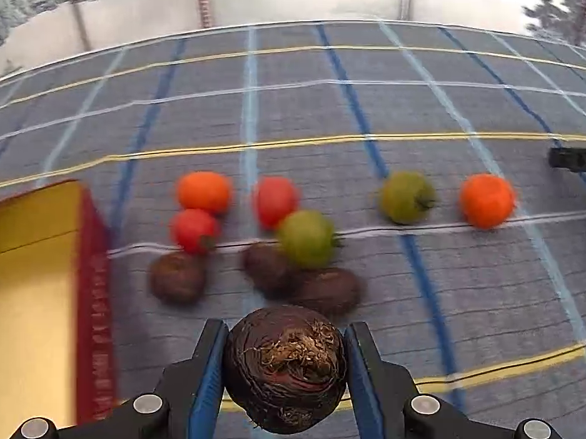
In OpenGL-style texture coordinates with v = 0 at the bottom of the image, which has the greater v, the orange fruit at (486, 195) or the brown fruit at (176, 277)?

the orange fruit

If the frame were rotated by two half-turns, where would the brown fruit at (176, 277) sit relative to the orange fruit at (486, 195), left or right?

left

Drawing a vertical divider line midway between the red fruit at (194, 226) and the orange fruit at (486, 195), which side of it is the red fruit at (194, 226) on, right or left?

left

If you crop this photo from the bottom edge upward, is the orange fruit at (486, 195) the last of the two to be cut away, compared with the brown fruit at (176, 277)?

yes

